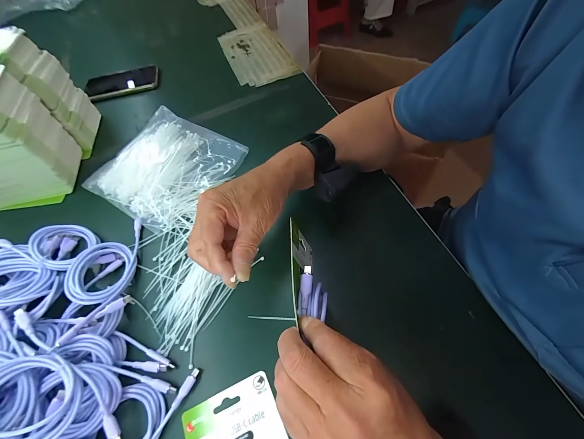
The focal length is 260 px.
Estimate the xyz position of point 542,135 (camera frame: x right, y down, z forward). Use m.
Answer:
(0.192, -0.064, 0.198)

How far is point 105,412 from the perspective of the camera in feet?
0.855

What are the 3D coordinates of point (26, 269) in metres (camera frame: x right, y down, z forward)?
(-0.355, 0.067, 0.343)

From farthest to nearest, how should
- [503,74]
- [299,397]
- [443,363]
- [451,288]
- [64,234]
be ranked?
[64,234] > [451,288] > [443,363] > [503,74] > [299,397]

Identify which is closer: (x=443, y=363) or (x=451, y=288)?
(x=443, y=363)

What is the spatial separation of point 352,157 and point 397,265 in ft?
0.575

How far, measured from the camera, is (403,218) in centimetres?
38.7

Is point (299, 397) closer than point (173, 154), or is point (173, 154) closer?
point (299, 397)

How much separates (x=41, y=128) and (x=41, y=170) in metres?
0.083

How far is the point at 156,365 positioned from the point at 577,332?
40.6 centimetres

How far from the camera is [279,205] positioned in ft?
0.920

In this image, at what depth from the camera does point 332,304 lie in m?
0.379

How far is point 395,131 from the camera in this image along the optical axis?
1.186ft

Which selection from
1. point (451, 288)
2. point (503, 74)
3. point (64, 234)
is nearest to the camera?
point (503, 74)

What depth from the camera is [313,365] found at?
17.7 centimetres

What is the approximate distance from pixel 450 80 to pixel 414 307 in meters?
0.284

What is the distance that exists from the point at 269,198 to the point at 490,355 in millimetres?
315

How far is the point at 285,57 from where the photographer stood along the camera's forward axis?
1.895 feet

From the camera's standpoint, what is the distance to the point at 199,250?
26.2 cm

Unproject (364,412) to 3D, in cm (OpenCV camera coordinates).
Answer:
(4.5, 11.9, 16.0)

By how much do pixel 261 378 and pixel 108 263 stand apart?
26.9cm

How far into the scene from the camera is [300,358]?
179mm

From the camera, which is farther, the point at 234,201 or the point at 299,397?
the point at 234,201
